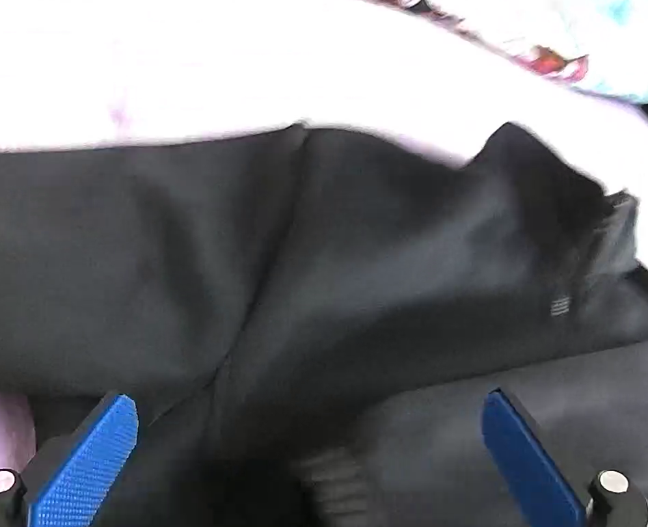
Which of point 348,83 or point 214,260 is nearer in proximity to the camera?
point 214,260

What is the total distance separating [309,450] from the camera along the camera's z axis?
179 millimetres

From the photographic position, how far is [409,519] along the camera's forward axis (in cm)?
14.9

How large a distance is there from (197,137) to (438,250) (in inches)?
7.55

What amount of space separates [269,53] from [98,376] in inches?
14.28

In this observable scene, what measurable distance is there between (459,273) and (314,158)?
0.370 feet

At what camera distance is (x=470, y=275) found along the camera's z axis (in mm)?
253

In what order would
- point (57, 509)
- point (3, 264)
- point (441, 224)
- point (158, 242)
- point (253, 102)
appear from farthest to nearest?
point (253, 102) → point (441, 224) → point (158, 242) → point (3, 264) → point (57, 509)

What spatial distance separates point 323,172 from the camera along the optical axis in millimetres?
249

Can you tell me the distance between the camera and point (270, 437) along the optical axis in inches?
7.02

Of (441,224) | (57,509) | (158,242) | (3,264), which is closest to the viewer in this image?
(57,509)

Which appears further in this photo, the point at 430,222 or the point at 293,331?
the point at 430,222

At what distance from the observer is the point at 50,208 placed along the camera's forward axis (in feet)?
0.644

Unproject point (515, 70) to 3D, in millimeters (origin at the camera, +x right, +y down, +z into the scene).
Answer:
(343, -347, 647)

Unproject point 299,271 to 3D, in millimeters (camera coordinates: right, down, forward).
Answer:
(-13, 4, 217)

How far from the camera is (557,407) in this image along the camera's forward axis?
213 millimetres

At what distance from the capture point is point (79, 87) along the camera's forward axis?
299mm

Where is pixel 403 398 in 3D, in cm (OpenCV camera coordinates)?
(3.5, 5.9, 17.8)

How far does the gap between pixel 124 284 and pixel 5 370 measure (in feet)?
0.233

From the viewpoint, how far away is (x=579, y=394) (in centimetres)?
22.2

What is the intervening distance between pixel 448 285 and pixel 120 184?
0.204m

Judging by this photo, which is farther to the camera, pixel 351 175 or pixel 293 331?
pixel 351 175

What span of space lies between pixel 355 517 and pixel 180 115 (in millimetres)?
302
